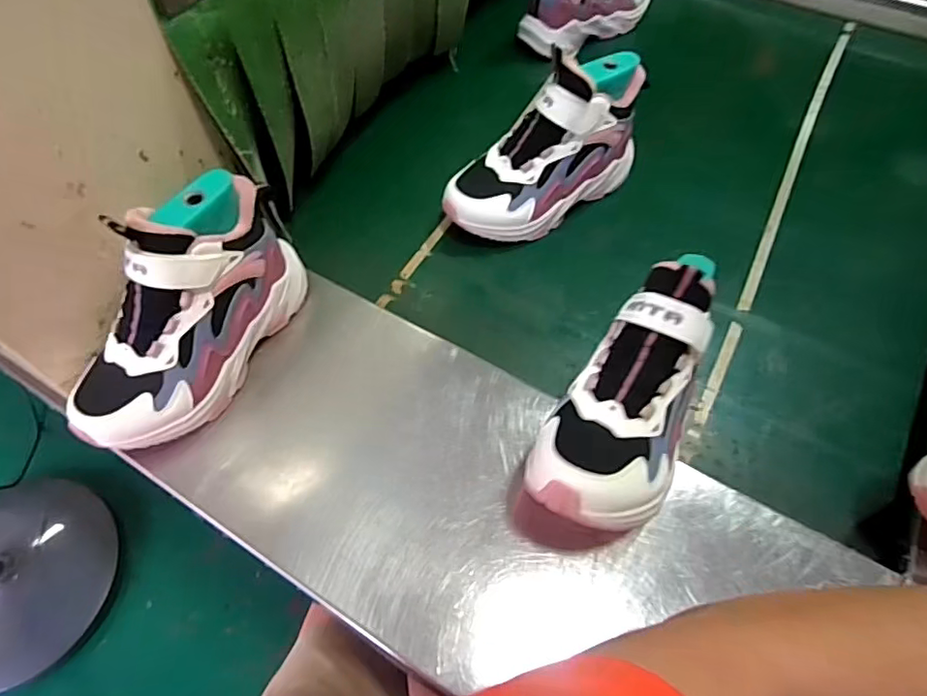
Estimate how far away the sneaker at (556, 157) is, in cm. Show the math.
Opposite edges: (635, 53), (481, 239)
Real span parallel to the image plane ≈ 24.7 cm
Apparent span = √((635 - 481)² + (239 - 53)²) = 241 px
Focal length ≈ 560 px
Distance from the camera = focal length · real span / apparent span = 560 · 24.7 / 241 = 57.4 cm
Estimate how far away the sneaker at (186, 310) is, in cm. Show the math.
Opposite edges: (186, 185), (186, 434)
Real span parallel to the image plane ≈ 20.1 cm
Apparent span = 434 - 185 = 249 px
Distance from the camera = focal length · real span / apparent span = 560 · 20.1 / 249 = 45.2 cm
